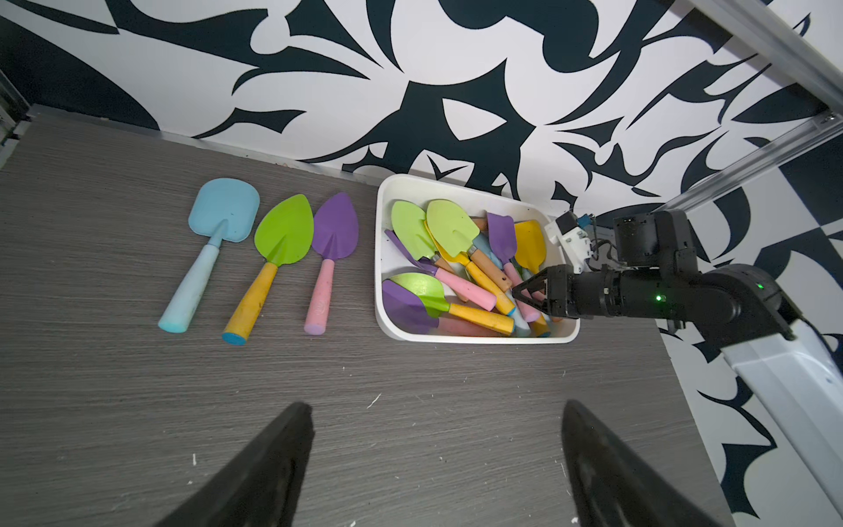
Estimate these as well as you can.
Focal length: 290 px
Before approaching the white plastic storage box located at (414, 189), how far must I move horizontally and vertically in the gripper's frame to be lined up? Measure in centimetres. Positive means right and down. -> -2.5, 4.3
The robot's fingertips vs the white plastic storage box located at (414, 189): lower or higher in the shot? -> lower
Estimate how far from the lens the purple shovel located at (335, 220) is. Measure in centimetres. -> 46.3
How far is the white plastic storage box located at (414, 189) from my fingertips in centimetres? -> 42.0
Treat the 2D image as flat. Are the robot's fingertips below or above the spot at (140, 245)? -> below
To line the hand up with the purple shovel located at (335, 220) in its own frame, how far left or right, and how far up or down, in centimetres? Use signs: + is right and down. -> -14.8, 7.7
